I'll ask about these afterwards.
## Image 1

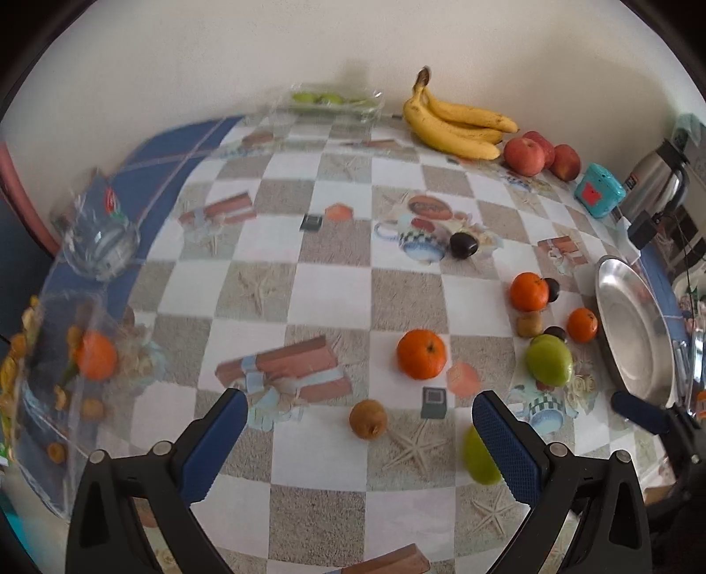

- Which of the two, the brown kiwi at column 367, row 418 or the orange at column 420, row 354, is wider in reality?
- The orange
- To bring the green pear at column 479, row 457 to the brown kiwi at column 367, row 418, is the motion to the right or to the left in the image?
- Left
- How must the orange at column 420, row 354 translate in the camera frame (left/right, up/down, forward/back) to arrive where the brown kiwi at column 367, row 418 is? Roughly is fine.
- Left by 36mm, down by 38mm and back by 17mm
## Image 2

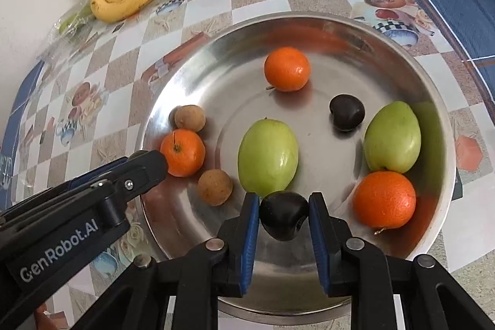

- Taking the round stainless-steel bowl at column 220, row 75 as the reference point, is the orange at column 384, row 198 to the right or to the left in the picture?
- Right
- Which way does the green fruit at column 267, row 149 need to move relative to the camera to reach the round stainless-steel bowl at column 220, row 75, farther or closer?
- Farther
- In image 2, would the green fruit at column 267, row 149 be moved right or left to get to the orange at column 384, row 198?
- Right
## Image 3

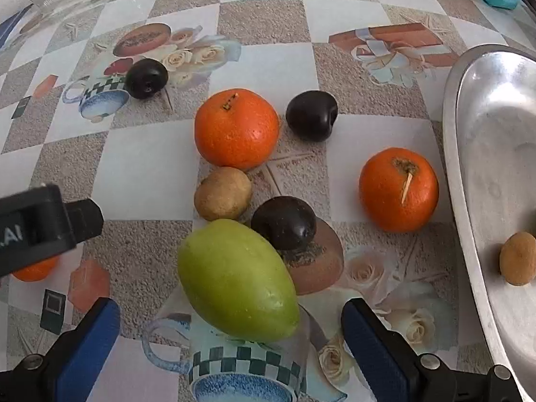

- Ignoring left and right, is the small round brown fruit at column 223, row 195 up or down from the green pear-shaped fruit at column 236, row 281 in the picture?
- Up
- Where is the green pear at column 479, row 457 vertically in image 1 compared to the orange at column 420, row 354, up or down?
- Down
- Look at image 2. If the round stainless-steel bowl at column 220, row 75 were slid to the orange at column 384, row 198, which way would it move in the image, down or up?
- Down
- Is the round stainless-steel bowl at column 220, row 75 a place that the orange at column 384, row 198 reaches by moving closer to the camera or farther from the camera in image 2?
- Farther
